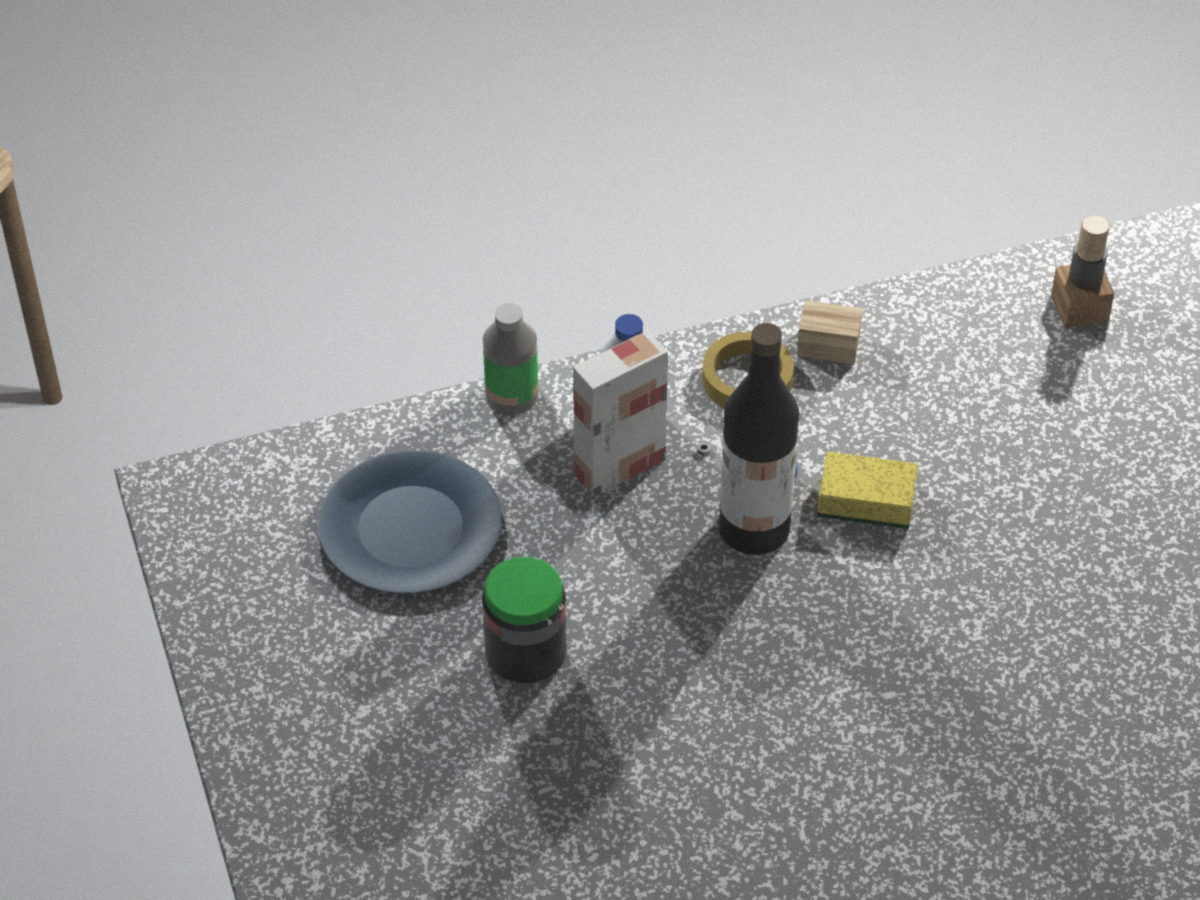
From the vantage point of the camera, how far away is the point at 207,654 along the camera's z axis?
2825 millimetres

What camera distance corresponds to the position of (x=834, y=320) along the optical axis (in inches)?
120.66

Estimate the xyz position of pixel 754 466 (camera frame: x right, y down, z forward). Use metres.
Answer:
(0.157, 0.017, 2.798)

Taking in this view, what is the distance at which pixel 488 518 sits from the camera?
2924 mm

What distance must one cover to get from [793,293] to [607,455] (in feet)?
3.867

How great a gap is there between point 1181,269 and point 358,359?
128.5 cm

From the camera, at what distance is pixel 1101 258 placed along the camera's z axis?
10.044 ft

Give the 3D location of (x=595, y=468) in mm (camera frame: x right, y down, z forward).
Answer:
(-5, 20, 2924)

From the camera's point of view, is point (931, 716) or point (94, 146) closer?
point (931, 716)

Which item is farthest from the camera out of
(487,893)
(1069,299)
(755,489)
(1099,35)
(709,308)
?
(1099,35)

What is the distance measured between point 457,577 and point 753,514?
12.38 inches

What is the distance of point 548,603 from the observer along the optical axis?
2.725 meters

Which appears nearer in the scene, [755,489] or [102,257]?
[755,489]

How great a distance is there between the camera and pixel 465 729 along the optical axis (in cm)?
276.3

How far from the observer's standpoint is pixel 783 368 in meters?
3.046

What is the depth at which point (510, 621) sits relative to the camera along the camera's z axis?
272.3 centimetres

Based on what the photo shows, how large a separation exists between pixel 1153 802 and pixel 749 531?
49.7 centimetres

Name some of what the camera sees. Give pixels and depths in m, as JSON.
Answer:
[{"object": "sponge", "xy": [867, 490], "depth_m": 2.916}, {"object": "block", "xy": [1081, 301], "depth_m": 3.087}]
